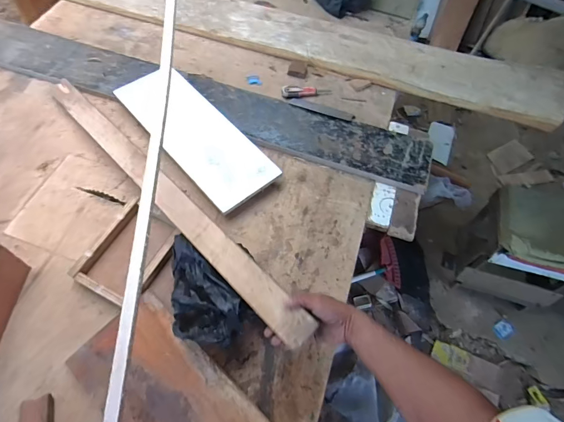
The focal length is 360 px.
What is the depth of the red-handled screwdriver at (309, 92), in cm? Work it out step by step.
Edge pixels: (281, 92), (331, 92)
Real span across the view ≈ 15.3 cm
Span in pixels = 331 - 281 = 50 px
Distance from the camera = focal length * real span / span in pixels = 360 * 15.3 / 50 = 110.2 cm
